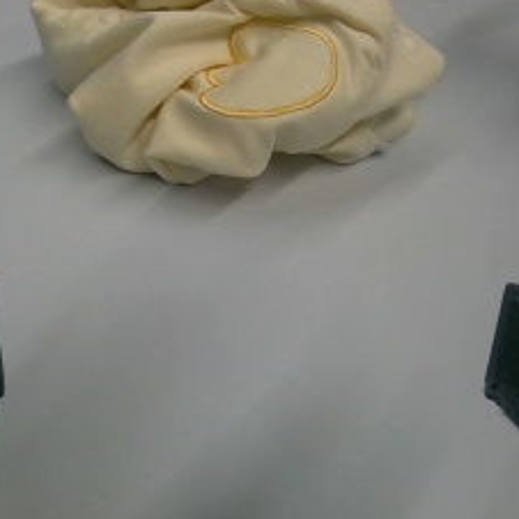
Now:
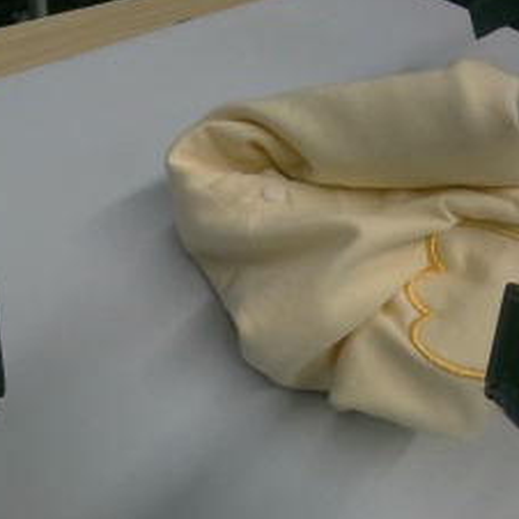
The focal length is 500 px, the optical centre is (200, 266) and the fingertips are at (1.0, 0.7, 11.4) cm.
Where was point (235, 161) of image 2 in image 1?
[84, 1]
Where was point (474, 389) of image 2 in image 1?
[242, 125]
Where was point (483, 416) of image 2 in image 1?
[253, 149]
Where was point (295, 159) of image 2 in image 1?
out of view
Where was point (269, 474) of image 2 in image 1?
[110, 233]
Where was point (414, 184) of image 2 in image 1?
out of view
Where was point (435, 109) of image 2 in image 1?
out of view
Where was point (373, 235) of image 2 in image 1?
[169, 25]
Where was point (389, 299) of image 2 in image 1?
[188, 79]
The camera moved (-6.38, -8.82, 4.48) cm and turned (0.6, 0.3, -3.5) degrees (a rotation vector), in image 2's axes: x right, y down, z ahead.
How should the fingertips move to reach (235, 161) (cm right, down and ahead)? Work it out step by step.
Same point in image 1: (84, 1)
Lens distortion: small
Without the rotation = (84, 1) rotated by (-0.6, -0.3, 3.5) degrees = (98, 1)
Parallax in y = 1 - 161 = -160 px
Pixels from centre = 1 - 266 = -265 px
Depth = (focal length * move down - pixels from centre * move ahead) / parallax = (500 * (-8.82) - (-265) * 4.48) / (-160) = (-4410 - (-1187.2)) / (-160) = -3222.8 / (-160) = 20.1 cm
Right of the camera = (x - centre x) * depth / focal length = (235 - 200) * 20.1 / 500 = 1.4 cm
Down from the camera = (y - centre y) * depth / focal length = (161 - 266) * 20.1 / 500 = -4.2 cm
From the fingertips = (right, down, depth) - fingertips = (1.4, -4.2, 20.1) - (1.0, 0.7, 11.4) = (0.4, -4.9, 8.7) cm
Would closing now pinch that exact spot? no
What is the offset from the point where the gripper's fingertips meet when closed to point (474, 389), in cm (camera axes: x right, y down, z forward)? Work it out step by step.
Same point in image 1: (242, 125)
Lens distortion: small
Without the rotation = (242, 125) rotated by (-0.6, -0.3, 3.5) degrees = (248, 133)
Parallax in y = 133 - 389 = -256 px
Pixels from centre = 133 - 266 = -133 px
Depth = (focal length * move down - pixels from centre * move ahead) / parallax = (500 * (-8.82) - (-133) * 4.48) / (-256) = (-4410 - (-595.84)) / (-256) = -3814.16 / (-256) = 14.9 cm
Right of the camera = (x - centre x) * depth / focal length = (474 - 200) * 14.9 / 500 = 8.2 cm
Down from the camera = (y - centre y) * depth / focal length = (389 - 266) * 14.9 / 500 = 3.7 cm
From the fingertips = (right, down, depth) - fingertips = (8.2, 3.7, 14.9) - (1.0, 0.7, 11.4) = (7.2, 3.0, 3.5) cm
Would closing now pinch that exact spot? no
